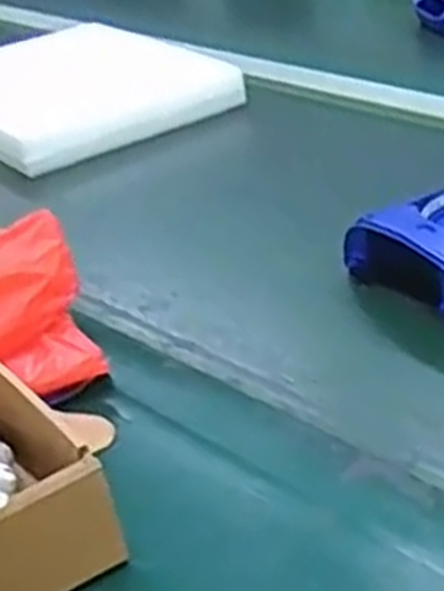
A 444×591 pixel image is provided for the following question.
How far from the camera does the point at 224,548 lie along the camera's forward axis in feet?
1.911

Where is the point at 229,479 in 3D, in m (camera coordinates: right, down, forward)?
(0.005, 0.113, 0.639)

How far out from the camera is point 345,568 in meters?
0.554

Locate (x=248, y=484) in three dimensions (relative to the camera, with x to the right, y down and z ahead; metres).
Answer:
(0.016, 0.115, 0.631)

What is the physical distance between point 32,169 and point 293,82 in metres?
0.293

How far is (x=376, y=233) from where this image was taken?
798mm

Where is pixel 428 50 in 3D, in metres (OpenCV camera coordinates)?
(0.271, -0.320, 1.362)

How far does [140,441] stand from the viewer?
0.678 metres

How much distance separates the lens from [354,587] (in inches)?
21.24

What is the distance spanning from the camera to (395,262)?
0.807 metres

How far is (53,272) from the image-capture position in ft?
2.374

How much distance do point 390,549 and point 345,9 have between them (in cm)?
127.8

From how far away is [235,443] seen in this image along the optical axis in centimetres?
67.3

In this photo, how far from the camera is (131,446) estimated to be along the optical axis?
2.209ft
